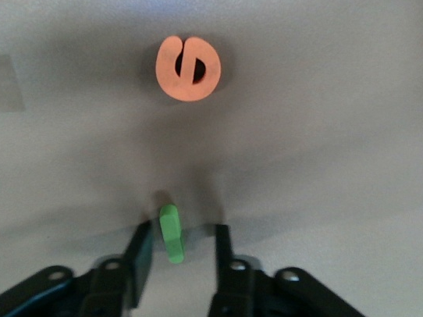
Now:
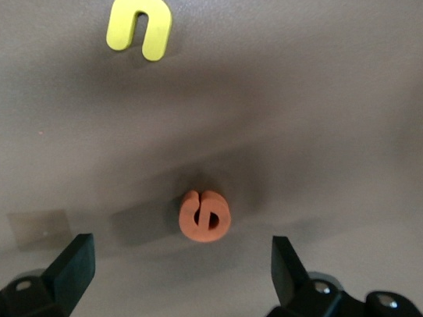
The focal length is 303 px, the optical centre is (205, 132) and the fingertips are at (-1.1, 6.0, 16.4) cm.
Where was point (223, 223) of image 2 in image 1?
[211, 75]
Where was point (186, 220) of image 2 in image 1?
[166, 69]
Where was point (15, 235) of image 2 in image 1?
out of view
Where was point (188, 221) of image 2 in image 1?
[168, 71]
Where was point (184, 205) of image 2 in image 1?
[163, 46]
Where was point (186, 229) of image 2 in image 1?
[165, 82]
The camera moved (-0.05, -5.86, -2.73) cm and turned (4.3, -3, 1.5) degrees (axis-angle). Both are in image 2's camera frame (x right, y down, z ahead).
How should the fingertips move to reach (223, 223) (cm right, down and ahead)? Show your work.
Same point in image 1: (211, 75)
Lens distortion: small
Corrected for the turn = (211, 75) rotated by (-4.3, 3, -1.5) degrees = (226, 98)
Shift in y = 98 - 223 = -125 px
Pixels from centre = 98 - 132 = -34 px
Depth = (focal length × move down - pixels from centre × move ahead) / shift = (303 × (-5.86) - (-34) × (-2.73)) / (-125) = (-1775.58 - 92.82) / (-125) = -1868.4 / (-125) = 14.9 cm
Right of the camera = (x - centre x) × depth / focal length = (223 - 205) × 14.9 / 303 = 0.9 cm
Down from the camera = (y - centre y) × depth / focal length = (223 - 132) × 14.9 / 303 = 4.5 cm
Offset = (right, down, depth) - fingertips = (0.9, 4.5, 14.9) - (-1.1, 6.0, 16.4) = (2.0, -1.5, -1.5) cm
Between the fingers? maybe
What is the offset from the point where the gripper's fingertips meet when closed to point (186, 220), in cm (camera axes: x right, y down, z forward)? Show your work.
Same point in image 1: (166, 69)
Lens distortion: small
Corrected for the turn = (166, 69) rotated by (-4.3, 3, -1.5) degrees = (181, 93)
Shift in y = 93 - 220 = -127 px
Pixels from centre = 93 - 132 = -39 px
Depth = (focal length × move down - pixels from centre × move ahead) / shift = (303 × (-5.86) - (-39) × (-2.73)) / (-127) = (-1775.58 - 106.47) / (-127) = -1882.05 / (-127) = 14.8 cm
Right of the camera = (x - centre x) × depth / focal length = (186 - 205) × 14.8 / 303 = -0.9 cm
Down from the camera = (y - centre y) × depth / focal length = (220 - 132) × 14.8 / 303 = 4.3 cm
Offset = (right, down, depth) - fingertips = (-0.9, 4.3, 14.8) - (-1.1, 6.0, 16.4) = (0.2, -1.7, -1.6) cm
Between the fingers? maybe
